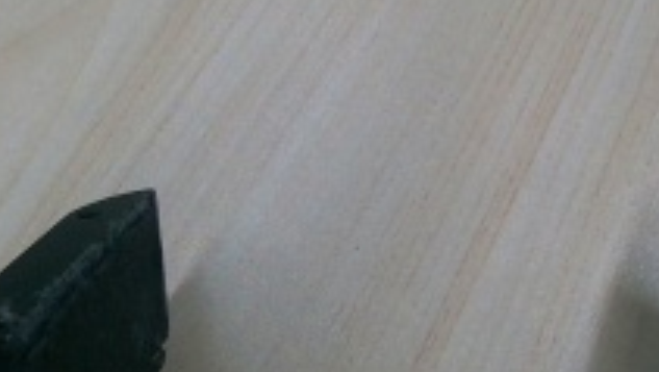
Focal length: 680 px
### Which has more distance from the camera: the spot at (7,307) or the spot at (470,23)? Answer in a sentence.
The more distant is the spot at (470,23).

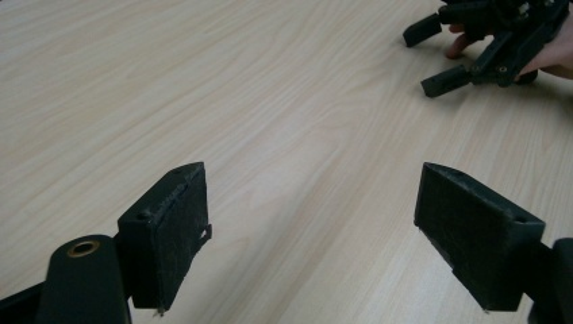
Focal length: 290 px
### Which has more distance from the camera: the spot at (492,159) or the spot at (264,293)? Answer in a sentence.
The more distant is the spot at (492,159).

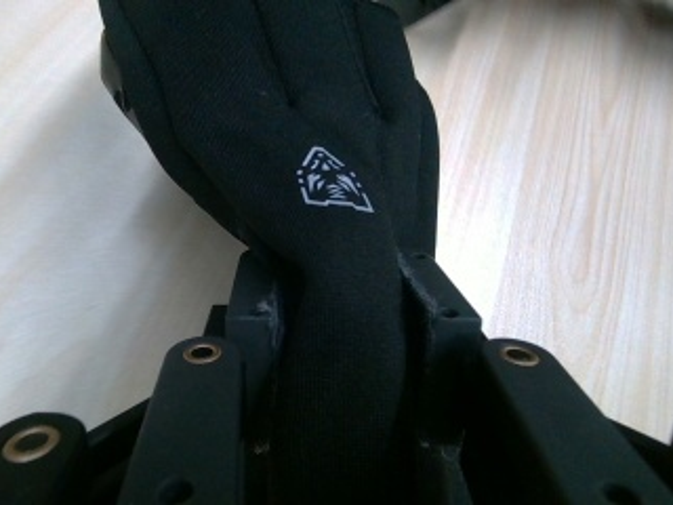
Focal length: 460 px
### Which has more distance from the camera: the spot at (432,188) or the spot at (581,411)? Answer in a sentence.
The more distant is the spot at (432,188).

